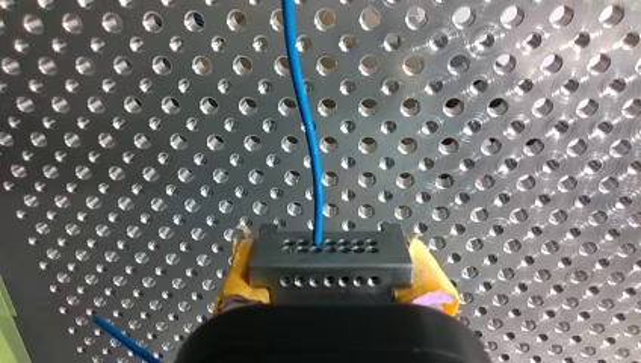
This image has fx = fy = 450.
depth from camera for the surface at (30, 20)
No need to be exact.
9 in
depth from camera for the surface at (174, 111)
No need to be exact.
9 in
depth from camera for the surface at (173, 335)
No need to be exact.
13 in
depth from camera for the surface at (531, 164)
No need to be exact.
9 in
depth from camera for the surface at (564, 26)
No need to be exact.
8 in
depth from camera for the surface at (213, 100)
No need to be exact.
9 in
